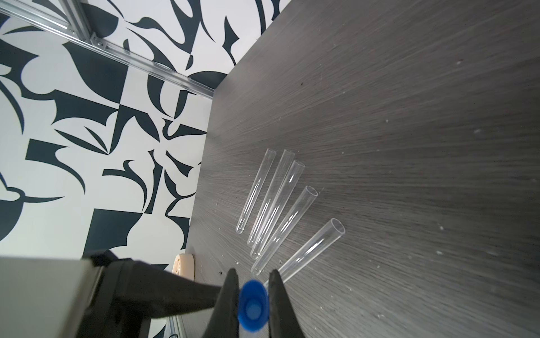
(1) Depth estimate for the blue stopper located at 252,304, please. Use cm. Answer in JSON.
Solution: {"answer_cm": 8.3}
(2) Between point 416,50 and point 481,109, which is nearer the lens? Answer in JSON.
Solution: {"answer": "point 481,109"}
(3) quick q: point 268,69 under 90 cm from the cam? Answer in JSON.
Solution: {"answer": true}
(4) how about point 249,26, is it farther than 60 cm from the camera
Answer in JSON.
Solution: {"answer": false}
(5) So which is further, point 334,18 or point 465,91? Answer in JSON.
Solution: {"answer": "point 334,18"}
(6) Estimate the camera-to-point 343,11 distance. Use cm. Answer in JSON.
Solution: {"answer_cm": 22.7}
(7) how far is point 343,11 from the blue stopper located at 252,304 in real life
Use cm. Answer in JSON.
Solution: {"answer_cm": 29.3}
